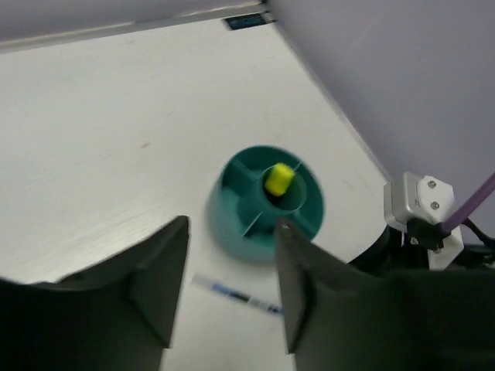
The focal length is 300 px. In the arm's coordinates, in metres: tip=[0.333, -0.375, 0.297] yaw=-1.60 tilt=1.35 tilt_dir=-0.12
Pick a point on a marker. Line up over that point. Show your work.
Marker: at (217, 287)
Spot straight below the gripper: (160, 292)
Gap right in the image: about 0.075 m
Gap up in the image: about 0.009 m
Image right, in the arm's axes = (cos(yaw), sin(yaw)) = (cos(-1.60), sin(-1.60)) = (-0.029, -1.000)
Image up, in the arm's axes = (-sin(yaw), cos(yaw)) = (1.000, -0.029)
Move = gap right * image right + gap up * image up = 0.075 * (-0.029, -1.000) + 0.009 * (1.000, -0.029) = (0.007, -0.075) m
Target = tip + move = (0.333, -0.375) + (0.007, -0.075) = (0.340, -0.450) m
Length of the move = sqrt(0.007^2 + (-0.075)^2) = 0.075 m
Lined up before the move (within 0.02 m)? 0.075 >= 0.02, so no
